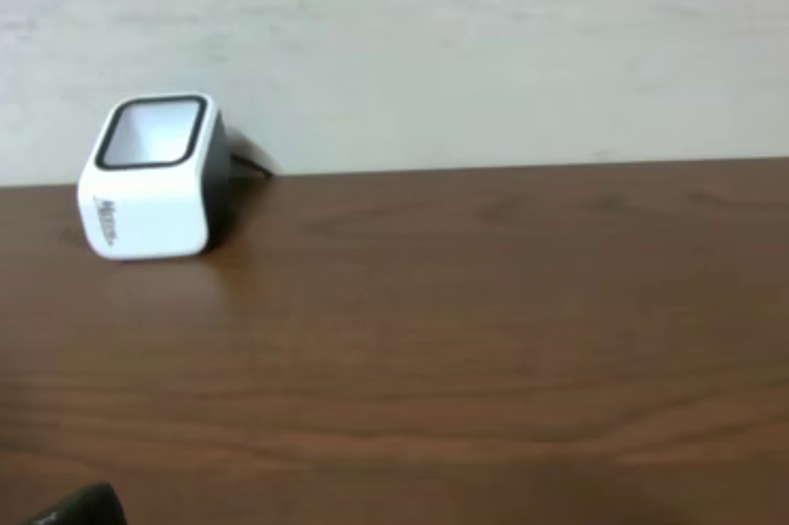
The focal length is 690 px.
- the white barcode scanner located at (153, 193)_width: 0.10 m
